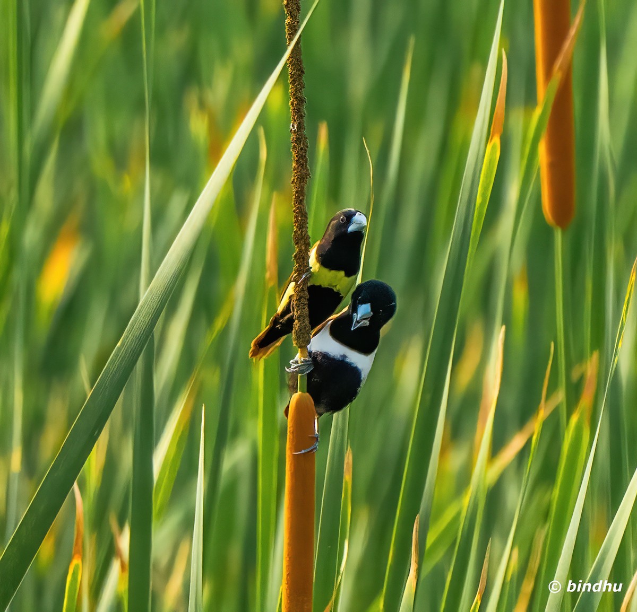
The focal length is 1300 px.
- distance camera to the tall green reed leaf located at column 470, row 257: 78.6 cm
